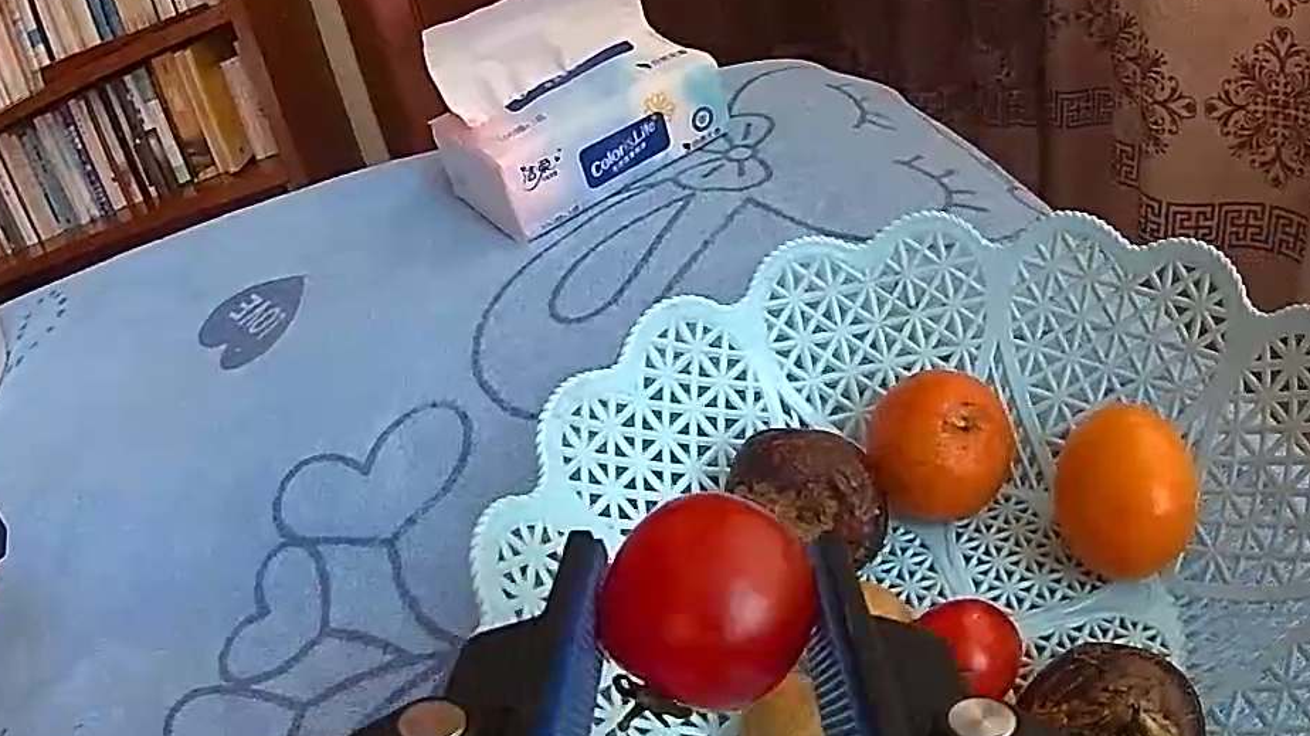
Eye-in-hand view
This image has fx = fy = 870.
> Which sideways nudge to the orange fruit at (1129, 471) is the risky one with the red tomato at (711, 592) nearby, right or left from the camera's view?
left
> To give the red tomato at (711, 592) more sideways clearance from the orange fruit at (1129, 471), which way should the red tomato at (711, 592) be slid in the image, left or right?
left
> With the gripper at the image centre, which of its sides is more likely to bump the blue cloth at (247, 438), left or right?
left
